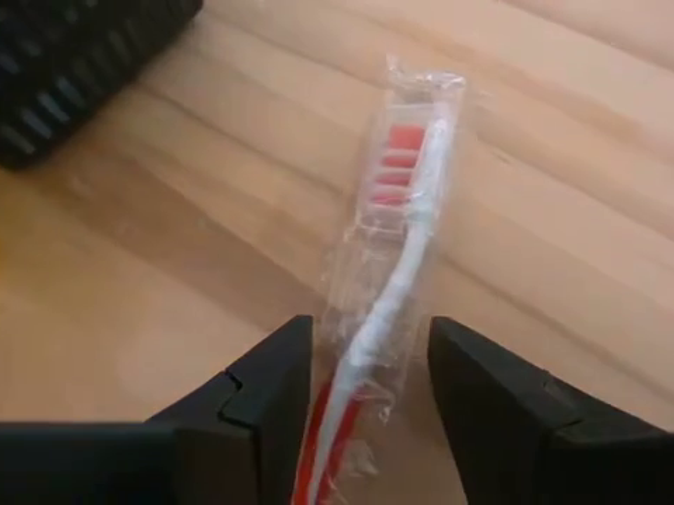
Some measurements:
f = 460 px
If a hook dragged the black basket at (9, 68) horizontally until it lined up with the picture's centre, would it move left or right?
[a] left
[b] right
b
Laying a cloth over one half of the frame, right or left, which half leaves the part of the black basket at (9, 68) uncovered?
[a] left
[b] right
b
